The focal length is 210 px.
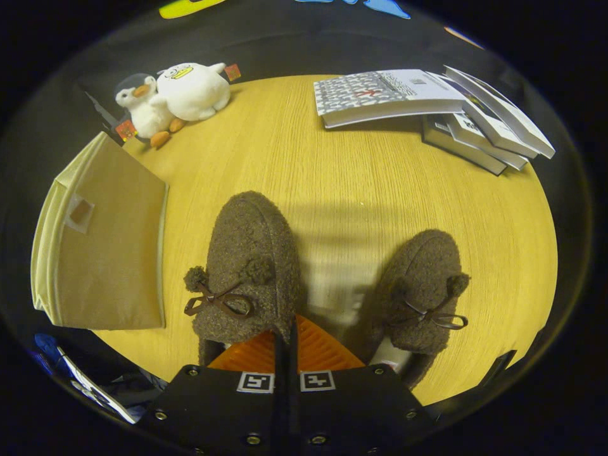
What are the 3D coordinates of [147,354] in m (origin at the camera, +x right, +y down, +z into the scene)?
(-0.270, 0.256, 0.215)

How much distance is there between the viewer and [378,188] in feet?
0.870

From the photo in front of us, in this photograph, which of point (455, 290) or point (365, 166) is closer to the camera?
point (455, 290)

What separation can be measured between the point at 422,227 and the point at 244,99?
1.590 feet

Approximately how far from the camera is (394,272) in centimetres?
17.5

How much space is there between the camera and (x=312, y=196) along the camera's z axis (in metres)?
0.272

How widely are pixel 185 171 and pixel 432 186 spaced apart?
0.410 meters

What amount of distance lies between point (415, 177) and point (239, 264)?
0.897 feet

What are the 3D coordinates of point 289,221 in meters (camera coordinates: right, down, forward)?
(-0.018, -0.010, 0.264)

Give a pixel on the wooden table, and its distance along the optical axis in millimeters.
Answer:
(356,190), 268 millimeters

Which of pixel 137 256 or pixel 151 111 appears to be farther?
pixel 151 111

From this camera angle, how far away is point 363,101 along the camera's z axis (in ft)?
0.823

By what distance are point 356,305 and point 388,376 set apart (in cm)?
16.5

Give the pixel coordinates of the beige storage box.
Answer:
[106,247]

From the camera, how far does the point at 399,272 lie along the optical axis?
6.59 inches

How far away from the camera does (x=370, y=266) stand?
23.1cm

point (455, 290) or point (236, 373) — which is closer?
point (236, 373)

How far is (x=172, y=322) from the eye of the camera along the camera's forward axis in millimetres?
234

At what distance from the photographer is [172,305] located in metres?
0.242
